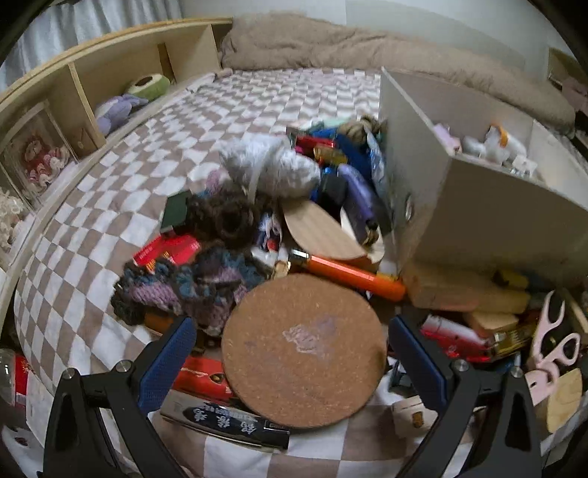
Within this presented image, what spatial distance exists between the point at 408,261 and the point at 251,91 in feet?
1.99

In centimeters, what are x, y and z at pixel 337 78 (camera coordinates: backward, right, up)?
(-60.4, 14.3, 52.4)

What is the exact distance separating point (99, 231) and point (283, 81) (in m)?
0.65

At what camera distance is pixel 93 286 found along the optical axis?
0.505 feet

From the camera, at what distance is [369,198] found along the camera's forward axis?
19.2 centimetres

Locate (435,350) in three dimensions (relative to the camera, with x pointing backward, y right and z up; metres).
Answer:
(-0.071, 0.057, -0.043)

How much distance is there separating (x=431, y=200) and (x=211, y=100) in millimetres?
610

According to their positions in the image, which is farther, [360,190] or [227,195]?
[360,190]

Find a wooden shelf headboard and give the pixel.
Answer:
(86, 79)

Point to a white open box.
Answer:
[480,203]

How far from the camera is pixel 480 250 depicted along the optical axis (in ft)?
0.40

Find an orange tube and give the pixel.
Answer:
(352,274)

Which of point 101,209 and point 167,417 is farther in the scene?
point 101,209

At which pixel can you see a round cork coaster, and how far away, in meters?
(303, 349), 0.115 meters

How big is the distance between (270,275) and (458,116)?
36.1 cm

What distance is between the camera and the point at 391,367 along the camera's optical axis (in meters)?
0.12

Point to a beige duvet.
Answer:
(368, 46)

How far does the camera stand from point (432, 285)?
4.85 inches

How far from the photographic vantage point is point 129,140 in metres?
0.39

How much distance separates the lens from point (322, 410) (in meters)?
0.09

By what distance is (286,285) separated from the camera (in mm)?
143
